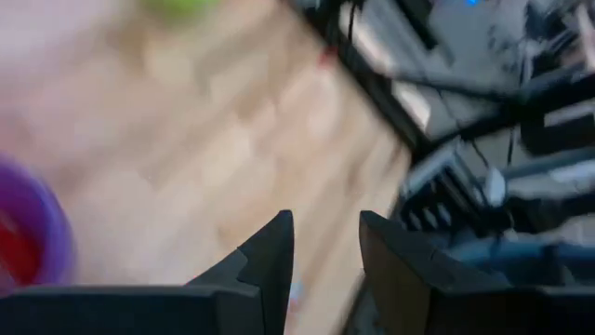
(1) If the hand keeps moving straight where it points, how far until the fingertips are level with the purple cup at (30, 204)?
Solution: 10.0 cm
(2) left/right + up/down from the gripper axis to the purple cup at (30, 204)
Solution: left by 20.9 cm, down by 4.3 cm
